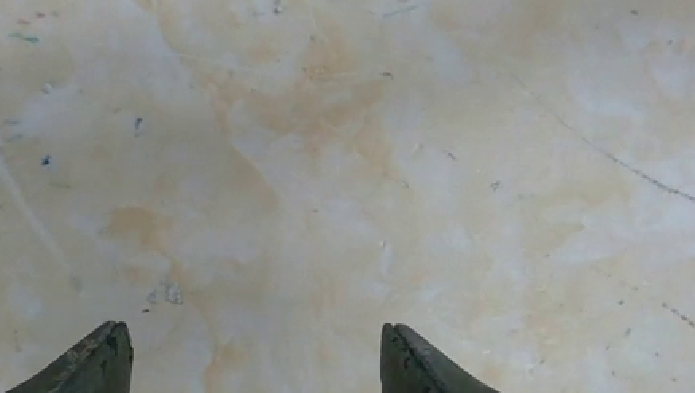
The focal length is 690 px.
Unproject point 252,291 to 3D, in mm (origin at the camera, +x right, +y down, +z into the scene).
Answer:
(-32, 32, 224)

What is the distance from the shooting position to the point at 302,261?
226mm

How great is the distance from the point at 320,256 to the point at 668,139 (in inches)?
4.62

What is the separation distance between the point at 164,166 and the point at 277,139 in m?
0.039

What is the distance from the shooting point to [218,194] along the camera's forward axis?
0.228 m

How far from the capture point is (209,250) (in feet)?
0.738

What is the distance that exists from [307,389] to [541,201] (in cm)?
9.7

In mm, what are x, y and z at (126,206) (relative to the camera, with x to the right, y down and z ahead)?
(-75, 3, 226)

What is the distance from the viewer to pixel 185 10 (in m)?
0.235

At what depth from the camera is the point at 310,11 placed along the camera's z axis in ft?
0.777

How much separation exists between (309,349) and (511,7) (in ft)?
0.427

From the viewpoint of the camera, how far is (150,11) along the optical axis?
0.234 metres

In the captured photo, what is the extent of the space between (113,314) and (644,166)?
0.180 metres

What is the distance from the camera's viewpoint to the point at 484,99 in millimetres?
235

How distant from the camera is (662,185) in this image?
234mm

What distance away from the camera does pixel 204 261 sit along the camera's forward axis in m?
0.224

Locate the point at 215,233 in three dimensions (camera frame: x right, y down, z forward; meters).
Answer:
(-0.044, 0.012, 0.226)

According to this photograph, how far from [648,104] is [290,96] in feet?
0.378
